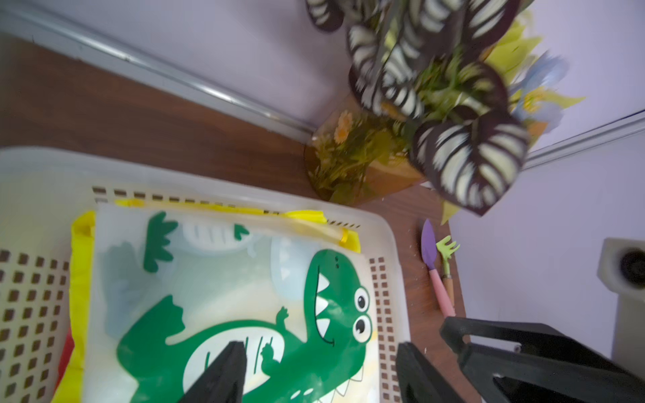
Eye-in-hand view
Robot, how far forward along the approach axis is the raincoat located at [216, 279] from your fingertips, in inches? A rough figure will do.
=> ~2 inches
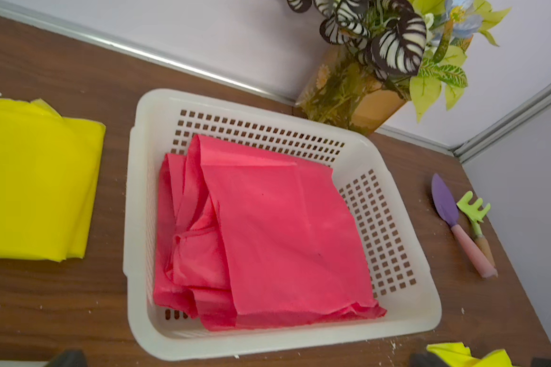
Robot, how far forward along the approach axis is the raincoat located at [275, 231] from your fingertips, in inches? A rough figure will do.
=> ~10 inches
